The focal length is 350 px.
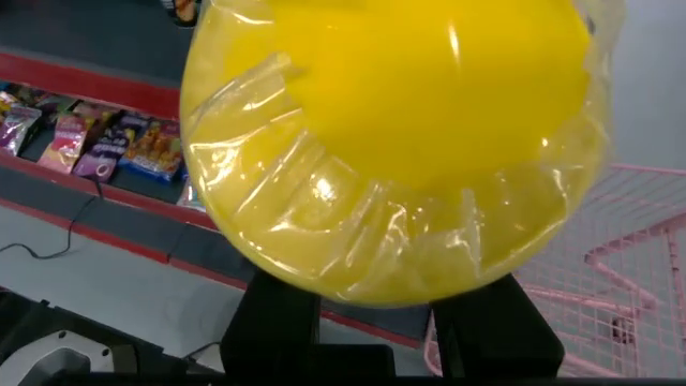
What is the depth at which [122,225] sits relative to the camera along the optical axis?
1256 millimetres

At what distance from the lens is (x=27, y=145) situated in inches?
37.52

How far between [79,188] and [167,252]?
1.221 ft

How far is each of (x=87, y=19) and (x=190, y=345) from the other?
0.994 m

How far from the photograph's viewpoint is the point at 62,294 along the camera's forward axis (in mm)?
1267

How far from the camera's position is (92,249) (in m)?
1.327

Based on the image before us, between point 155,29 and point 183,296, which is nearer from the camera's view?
point 155,29

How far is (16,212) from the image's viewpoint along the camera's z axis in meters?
1.420

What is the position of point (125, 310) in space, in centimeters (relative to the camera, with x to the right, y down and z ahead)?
(-74.4, 39.8, 122.1)

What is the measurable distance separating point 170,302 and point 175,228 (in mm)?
254

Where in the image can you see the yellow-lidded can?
[397, 139]

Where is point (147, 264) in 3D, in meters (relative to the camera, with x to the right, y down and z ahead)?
(-0.704, 0.250, 1.283)

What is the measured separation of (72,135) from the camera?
3.011 feet

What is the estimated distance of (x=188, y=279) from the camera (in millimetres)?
1243

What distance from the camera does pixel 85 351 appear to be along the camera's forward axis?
383mm

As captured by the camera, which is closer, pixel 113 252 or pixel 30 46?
pixel 30 46

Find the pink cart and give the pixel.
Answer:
(643,232)

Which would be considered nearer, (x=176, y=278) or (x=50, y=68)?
(x=50, y=68)

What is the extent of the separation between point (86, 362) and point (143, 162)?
568 millimetres
